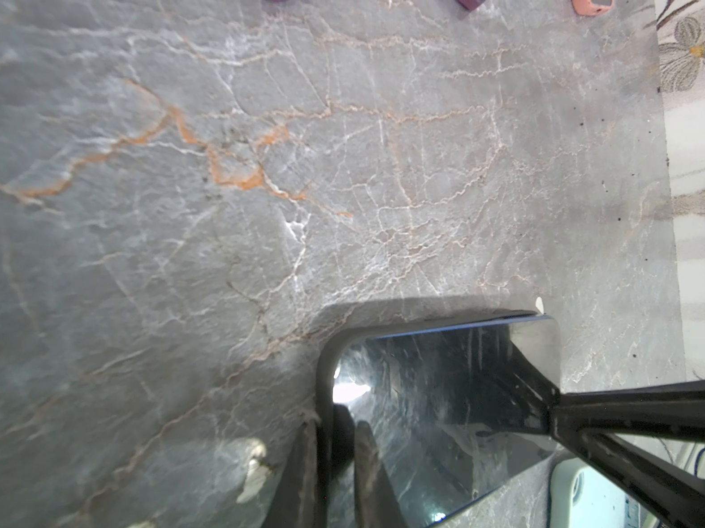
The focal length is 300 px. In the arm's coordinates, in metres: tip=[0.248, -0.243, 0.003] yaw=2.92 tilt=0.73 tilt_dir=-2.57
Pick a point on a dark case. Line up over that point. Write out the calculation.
Dark case: at (322, 372)
Spot straight below the gripper: (333, 438)
Error right in the image: about -0.002 m
Error up in the image: about 0.019 m
Image right, in the arm's axes = (cos(yaw), sin(yaw)) = (cos(2.92), sin(2.92)) = (-0.976, 0.220)
Image up, in the arm's axes = (-sin(yaw), cos(yaw)) = (-0.220, -0.976)
Move = error right * image right + error up * image up = -0.002 * (-0.976, 0.220) + 0.019 * (-0.220, -0.976) = (-0.002, -0.019) m
Target = tip + move = (0.248, -0.243) + (-0.002, -0.019) = (0.246, -0.262) m
Distance to move = sqrt((-0.002)^2 + (-0.019)^2) = 0.019 m
Already lined up (within 0.02 m)? 0.019 < 0.02, so yes
